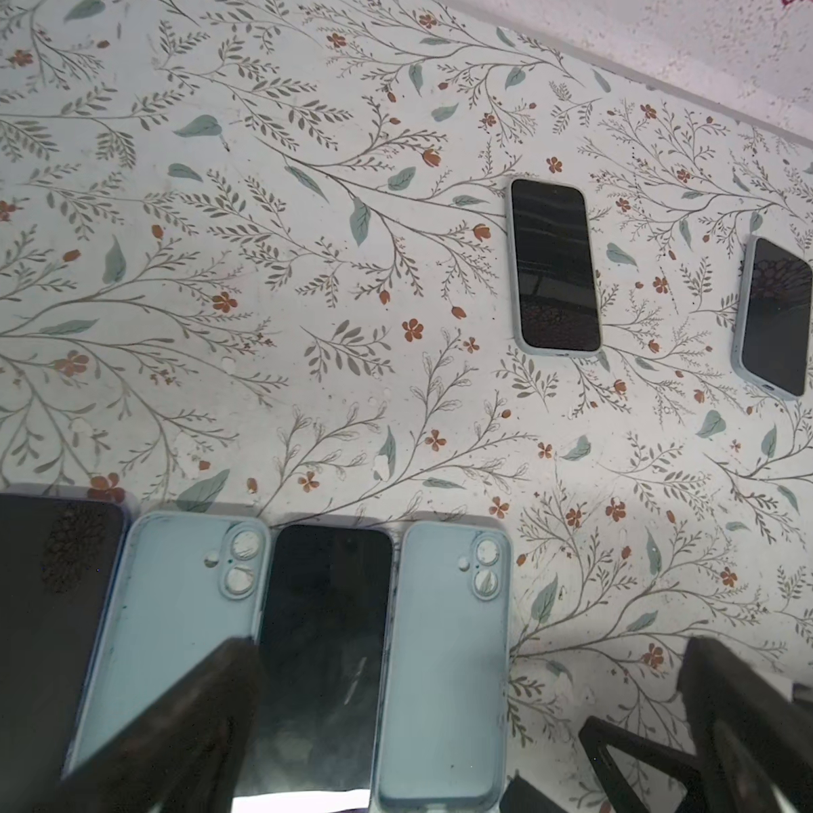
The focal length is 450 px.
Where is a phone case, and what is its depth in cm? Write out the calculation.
Pixel: (448, 662)
Edge pixels: (388, 664), (507, 676)
Apparent span = √((507 − 388)² + (676 − 664)²) = 120 px
Actual span ≈ 7.5 cm
Distance = focal length × actual span ÷ apparent span = 450 × 7.5 ÷ 120 = 28.1 cm
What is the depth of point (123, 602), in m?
0.245
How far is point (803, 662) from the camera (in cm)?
35.2
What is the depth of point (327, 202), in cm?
35.0
